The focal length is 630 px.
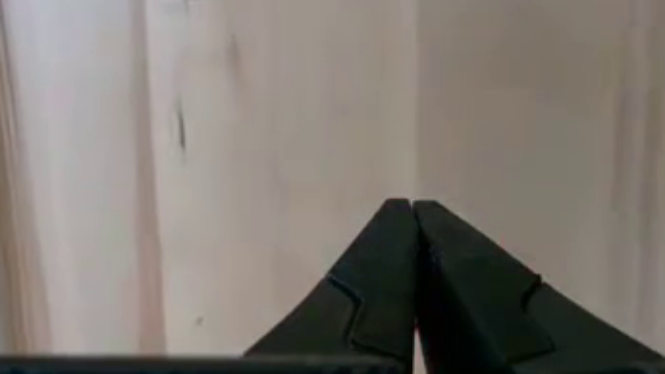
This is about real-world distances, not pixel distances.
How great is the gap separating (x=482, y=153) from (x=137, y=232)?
4.67 inches

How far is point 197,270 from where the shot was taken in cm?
20.0

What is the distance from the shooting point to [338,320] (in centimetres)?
6.7

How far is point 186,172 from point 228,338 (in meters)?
0.054

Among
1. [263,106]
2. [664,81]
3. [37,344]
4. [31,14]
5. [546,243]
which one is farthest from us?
[37,344]

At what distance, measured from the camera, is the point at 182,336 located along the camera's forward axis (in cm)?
21.0

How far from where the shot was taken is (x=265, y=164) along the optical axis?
17.8cm

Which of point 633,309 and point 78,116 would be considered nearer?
point 633,309

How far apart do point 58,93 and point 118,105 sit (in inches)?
1.06

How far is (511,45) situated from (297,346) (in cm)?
9.9

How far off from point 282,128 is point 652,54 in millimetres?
93

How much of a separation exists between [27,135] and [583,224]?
185 millimetres

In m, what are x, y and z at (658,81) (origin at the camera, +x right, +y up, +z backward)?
(0.068, 0.022, -0.125)

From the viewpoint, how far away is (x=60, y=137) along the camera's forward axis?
0.702ft

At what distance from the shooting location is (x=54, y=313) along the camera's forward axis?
0.239m

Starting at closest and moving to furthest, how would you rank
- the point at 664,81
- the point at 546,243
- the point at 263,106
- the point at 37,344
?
the point at 664,81, the point at 546,243, the point at 263,106, the point at 37,344

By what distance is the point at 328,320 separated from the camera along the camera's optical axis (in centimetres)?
6.7

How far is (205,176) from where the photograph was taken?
18.9 centimetres

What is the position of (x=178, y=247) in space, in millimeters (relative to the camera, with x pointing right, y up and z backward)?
(-48, -19, -201)

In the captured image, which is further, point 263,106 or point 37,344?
point 37,344

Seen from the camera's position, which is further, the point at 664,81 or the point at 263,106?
the point at 263,106

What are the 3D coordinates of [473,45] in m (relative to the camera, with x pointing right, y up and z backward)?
(0.033, 0.033, -0.141)

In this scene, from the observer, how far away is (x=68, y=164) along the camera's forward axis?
216mm
